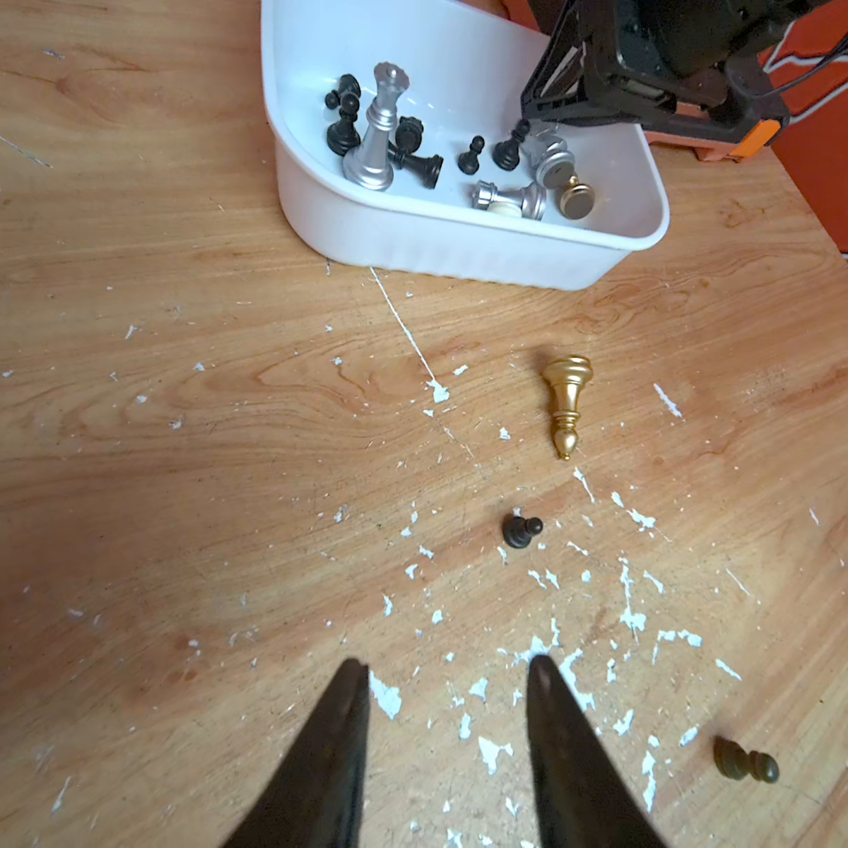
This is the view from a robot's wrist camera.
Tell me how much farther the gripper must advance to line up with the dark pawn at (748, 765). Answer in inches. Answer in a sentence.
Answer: The along-axis distance from the fingertips to the dark pawn at (748, 765) works out to 2.9 inches.
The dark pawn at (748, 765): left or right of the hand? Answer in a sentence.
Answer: Compared with the jaws, the dark pawn at (748, 765) is off to the right.
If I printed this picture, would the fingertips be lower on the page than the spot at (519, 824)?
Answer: No.
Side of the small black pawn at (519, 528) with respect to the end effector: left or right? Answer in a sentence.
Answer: Relative to the gripper, the small black pawn at (519, 528) is on the right.
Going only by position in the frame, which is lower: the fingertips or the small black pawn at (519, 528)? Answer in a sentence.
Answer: In the frame, the fingertips appear lower than the small black pawn at (519, 528).
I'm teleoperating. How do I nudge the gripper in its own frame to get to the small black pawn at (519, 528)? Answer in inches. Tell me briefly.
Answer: Move 1.5 inches right, 2.9 inches down and 5.1 inches forward.
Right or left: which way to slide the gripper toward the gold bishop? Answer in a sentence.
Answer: To reach the gold bishop, the hand has to go right.
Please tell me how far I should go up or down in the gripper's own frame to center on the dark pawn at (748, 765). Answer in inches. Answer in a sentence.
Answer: To line the gripper up with the dark pawn at (748, 765) in its own frame, it must move 6.6 inches down.
